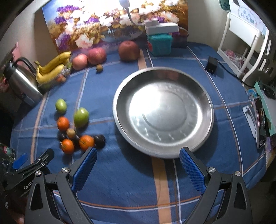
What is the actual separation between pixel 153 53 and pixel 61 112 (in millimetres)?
396

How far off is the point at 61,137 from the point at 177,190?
0.30 metres

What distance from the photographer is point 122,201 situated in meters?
0.16

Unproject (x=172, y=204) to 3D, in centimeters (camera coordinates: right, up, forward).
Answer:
(6.8, -16.5, 14.4)

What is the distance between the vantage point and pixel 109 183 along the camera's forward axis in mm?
183

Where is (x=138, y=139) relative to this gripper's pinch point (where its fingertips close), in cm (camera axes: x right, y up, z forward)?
(0.1, -0.8, 8.9)

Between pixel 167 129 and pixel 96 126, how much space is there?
0.18m

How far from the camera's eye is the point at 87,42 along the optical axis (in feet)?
1.11

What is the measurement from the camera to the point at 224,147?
0.584 feet

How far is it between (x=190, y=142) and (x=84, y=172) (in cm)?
20.3

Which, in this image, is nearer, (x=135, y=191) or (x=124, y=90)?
(x=135, y=191)

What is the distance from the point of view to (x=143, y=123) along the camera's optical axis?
0.24m

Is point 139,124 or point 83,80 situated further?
point 83,80

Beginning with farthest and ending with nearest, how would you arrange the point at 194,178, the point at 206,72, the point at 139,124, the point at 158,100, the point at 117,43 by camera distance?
the point at 117,43
the point at 206,72
the point at 158,100
the point at 139,124
the point at 194,178

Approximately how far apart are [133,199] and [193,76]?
387 millimetres

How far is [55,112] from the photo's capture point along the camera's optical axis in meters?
0.30

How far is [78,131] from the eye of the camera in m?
0.26

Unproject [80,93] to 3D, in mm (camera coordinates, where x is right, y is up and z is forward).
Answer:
(-199, 87, 325)

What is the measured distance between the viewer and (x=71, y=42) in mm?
319

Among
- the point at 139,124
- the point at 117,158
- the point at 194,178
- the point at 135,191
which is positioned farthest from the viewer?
the point at 139,124

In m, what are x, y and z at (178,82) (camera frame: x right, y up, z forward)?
(0.111, 0.100, 0.264)

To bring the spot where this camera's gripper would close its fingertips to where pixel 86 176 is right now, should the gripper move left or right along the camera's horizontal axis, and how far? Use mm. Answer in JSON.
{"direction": "left", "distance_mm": 48}

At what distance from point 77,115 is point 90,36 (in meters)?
0.36

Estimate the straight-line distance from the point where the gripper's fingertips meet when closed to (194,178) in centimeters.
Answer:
7.7

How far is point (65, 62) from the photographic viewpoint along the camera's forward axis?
34.8 cm

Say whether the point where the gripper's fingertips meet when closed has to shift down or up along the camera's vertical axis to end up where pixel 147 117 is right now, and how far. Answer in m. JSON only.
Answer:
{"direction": "up", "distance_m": 0.038}

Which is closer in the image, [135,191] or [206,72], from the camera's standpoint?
[135,191]
